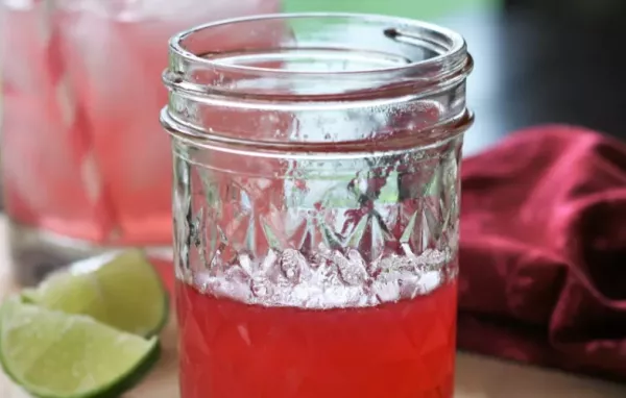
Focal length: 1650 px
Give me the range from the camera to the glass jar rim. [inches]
15.6
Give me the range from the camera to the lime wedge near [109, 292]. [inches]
17.3
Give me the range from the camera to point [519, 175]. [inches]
19.8
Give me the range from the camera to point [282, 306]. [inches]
14.1
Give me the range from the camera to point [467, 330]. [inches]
17.3
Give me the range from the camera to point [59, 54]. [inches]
17.7
